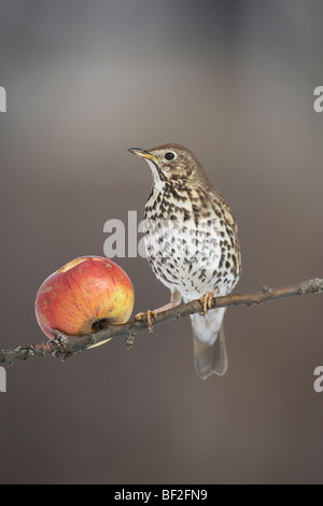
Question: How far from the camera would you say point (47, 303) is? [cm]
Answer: 63.4 centimetres

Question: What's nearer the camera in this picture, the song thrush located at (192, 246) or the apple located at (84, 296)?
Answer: the apple

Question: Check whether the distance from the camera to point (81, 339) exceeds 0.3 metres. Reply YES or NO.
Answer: YES

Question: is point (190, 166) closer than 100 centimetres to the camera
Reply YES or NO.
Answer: YES

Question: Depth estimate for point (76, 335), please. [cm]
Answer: 64.4 centimetres

